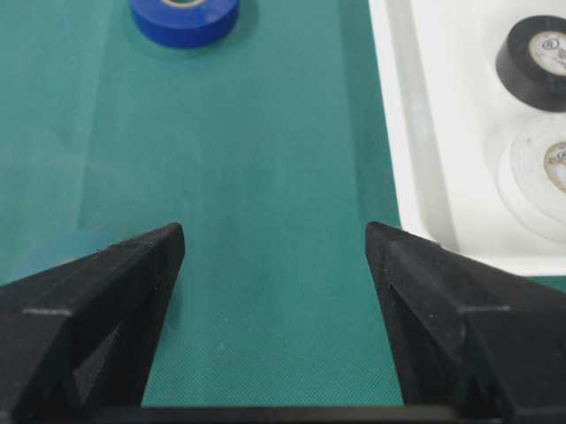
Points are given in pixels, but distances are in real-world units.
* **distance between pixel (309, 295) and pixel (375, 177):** 3.4 inches
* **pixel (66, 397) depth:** 3.6 inches
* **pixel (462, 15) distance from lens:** 15.9 inches
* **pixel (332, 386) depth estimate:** 11.2 inches
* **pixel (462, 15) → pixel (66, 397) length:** 15.5 inches
